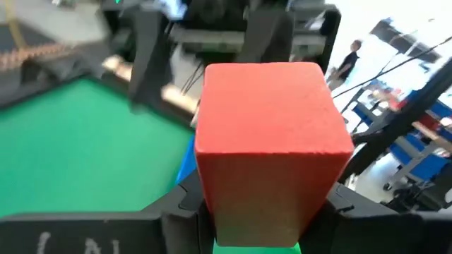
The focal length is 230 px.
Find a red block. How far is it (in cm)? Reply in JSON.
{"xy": [268, 141], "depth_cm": 4.7}
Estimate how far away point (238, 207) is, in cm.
6.2
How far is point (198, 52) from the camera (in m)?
0.199
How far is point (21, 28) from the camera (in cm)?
205.9
